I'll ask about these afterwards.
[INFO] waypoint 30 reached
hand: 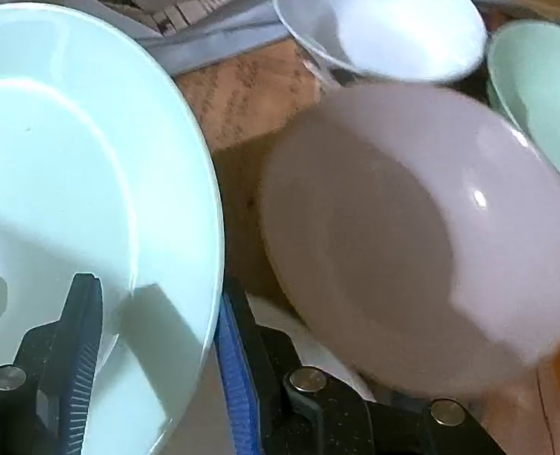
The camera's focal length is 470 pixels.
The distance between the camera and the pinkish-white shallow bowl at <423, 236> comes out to 24.5 centimetres.
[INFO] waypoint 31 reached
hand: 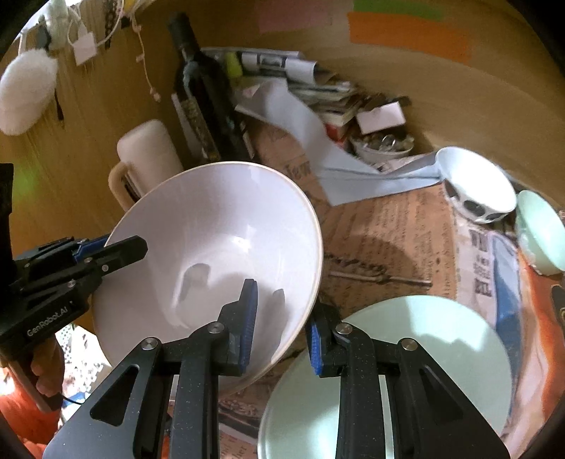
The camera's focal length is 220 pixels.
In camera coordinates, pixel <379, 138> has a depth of 27.9 centimetres.
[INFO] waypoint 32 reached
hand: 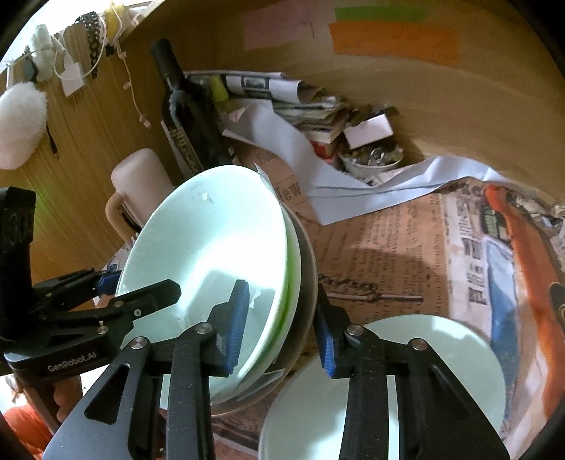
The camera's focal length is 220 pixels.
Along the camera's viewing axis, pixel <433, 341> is 11.9 centimetres out.
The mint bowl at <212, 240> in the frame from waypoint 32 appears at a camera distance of 16.6 centimetres.
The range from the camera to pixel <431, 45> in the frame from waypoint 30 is 30.1 centimetres.
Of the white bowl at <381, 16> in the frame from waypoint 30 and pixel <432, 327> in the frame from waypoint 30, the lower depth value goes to pixel <432, 327> in the frame from waypoint 30.
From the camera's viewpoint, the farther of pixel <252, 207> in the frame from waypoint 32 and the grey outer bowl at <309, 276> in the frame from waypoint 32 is pixel <252, 207> in the frame from waypoint 32.
